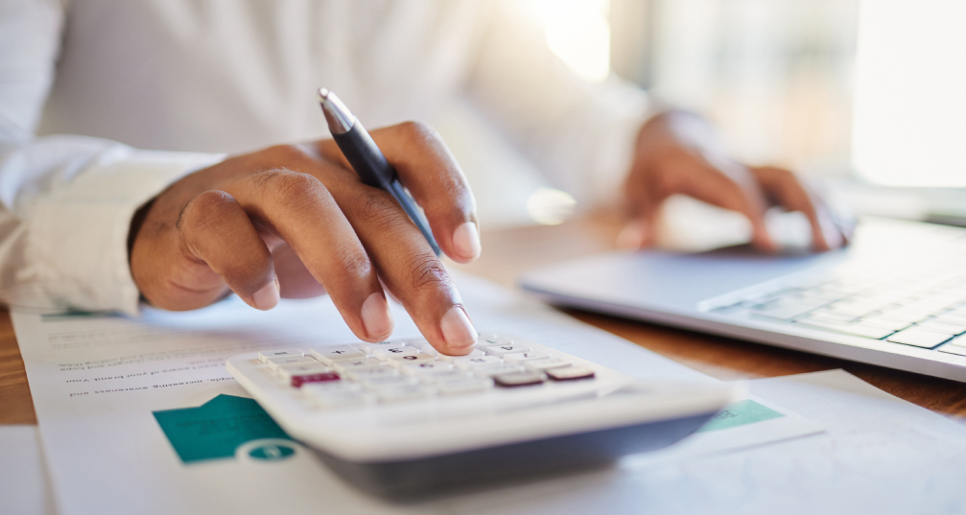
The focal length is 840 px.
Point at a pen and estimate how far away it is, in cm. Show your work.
Pixel: (369, 157)
Edge pixels: (318, 90), (438, 254)
Span in pixels = sqrt((438 - 318)^2 + (254 - 90)^2) = 203 px
True span ≈ 7.7 cm
Distance from the camera = focal length * true span / span in pixels = 840 * 7.7 / 203 = 31.9 cm
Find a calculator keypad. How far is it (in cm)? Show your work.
Pixel: (414, 371)
Edge pixels: (275, 374), (588, 368)
Span in pixels = sqrt((588 - 275)^2 + (374 - 368)^2) = 313 px
True span ≈ 9.2 cm
Distance from the camera = focal length * true span / span in pixels = 840 * 9.2 / 313 = 24.7 cm
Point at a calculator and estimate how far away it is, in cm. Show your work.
Pixel: (466, 410)
Edge pixels: (231, 372), (721, 407)
Span in pixels = sqrt((721 - 231)^2 + (407 - 372)^2) = 491 px
True span ≈ 12.7 cm
Distance from the camera = focal length * true span / span in pixels = 840 * 12.7 / 491 = 21.7 cm
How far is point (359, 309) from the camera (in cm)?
28.4
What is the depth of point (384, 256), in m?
0.304
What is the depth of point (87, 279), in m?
0.378
